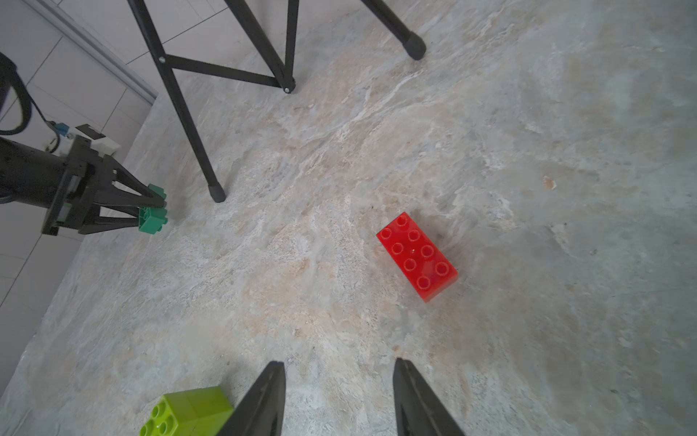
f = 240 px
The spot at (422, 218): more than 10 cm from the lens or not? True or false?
true
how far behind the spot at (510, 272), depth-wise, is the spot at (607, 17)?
My estimate is 3.4 cm.
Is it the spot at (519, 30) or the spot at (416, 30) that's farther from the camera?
The spot at (416, 30) is further.
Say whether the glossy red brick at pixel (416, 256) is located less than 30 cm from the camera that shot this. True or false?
true
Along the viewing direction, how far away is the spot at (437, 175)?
The camera is 23.0 cm from the spot at (437, 175).
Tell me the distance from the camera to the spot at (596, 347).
About 14.8 cm from the camera.
